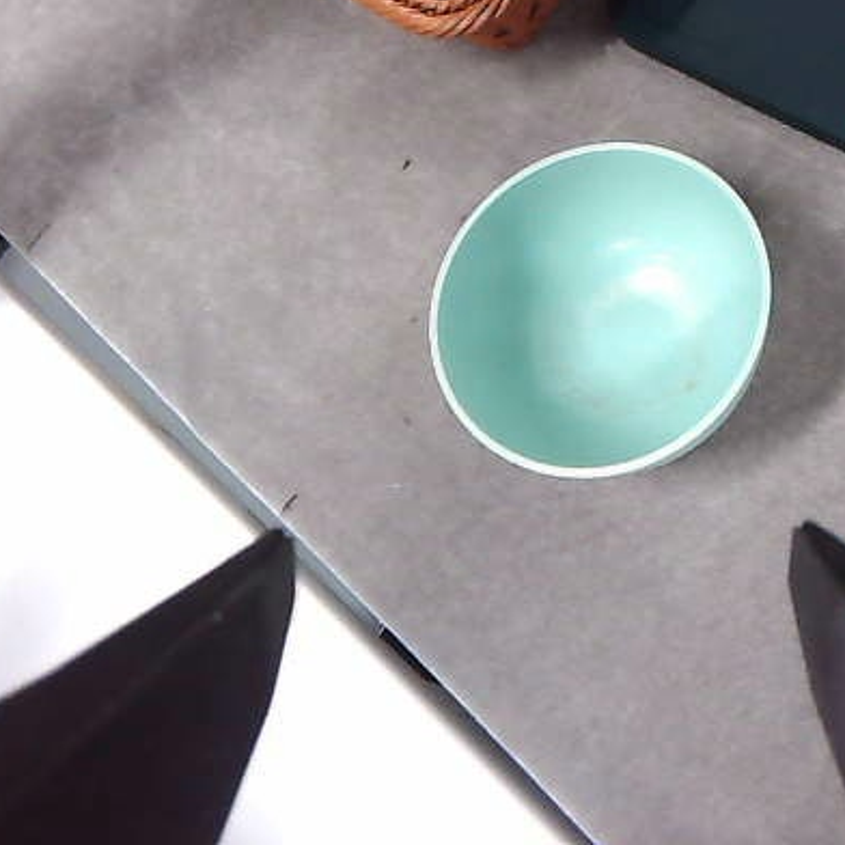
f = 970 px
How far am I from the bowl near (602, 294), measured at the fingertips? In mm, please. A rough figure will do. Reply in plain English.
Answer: Something like 263 mm.
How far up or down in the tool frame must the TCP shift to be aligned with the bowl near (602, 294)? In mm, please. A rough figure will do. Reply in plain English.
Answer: The gripper should go 55 mm down.
